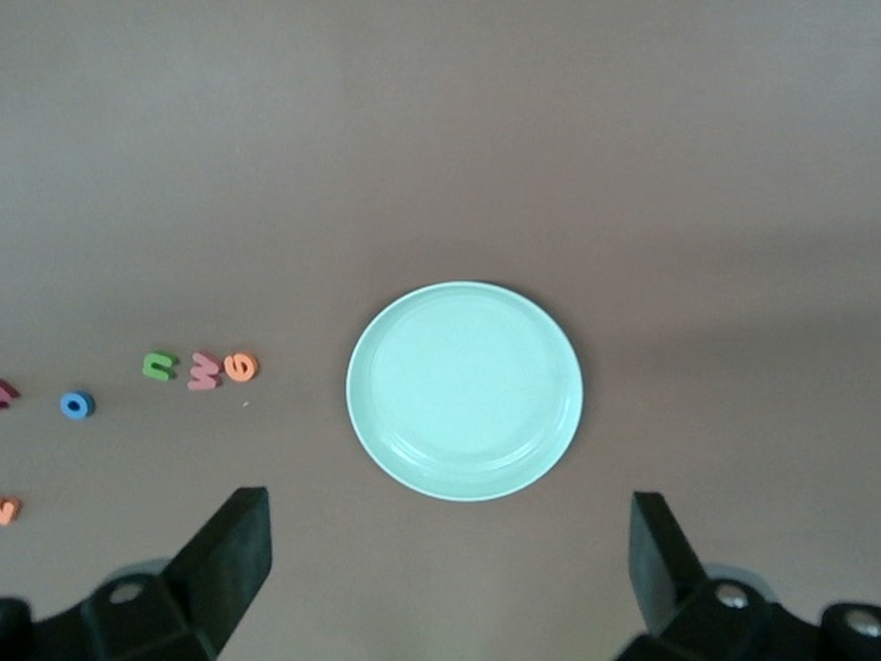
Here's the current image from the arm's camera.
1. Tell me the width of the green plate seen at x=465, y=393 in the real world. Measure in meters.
~0.200 m.
